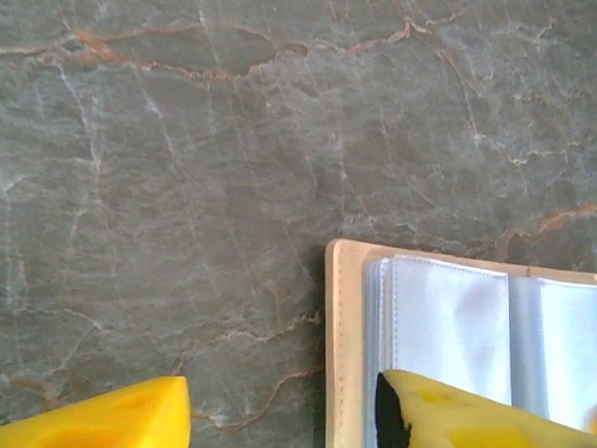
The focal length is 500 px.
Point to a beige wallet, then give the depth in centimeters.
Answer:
(346, 329), 14.2 centimeters

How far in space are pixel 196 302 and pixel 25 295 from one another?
0.134 feet

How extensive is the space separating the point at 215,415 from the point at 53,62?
9.9 cm

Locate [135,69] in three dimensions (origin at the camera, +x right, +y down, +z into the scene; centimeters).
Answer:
(-4.4, -4.2, 13.1)

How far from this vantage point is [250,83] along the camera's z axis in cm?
15.0

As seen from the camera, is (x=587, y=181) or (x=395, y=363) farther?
(x=587, y=181)

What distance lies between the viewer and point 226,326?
0.13 meters

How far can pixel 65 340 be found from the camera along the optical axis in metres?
0.11

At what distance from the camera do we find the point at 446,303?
160 millimetres

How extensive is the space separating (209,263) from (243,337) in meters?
0.02

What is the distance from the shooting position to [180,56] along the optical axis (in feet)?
0.46

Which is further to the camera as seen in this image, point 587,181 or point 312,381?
point 587,181

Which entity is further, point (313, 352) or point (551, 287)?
point (551, 287)

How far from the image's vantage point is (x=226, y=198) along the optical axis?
13.9cm

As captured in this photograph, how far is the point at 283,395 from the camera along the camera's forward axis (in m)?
0.14

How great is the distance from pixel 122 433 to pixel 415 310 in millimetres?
103

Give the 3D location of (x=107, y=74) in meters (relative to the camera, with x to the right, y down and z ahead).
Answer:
(-0.050, -0.039, 0.126)

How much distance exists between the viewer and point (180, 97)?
0.448 feet
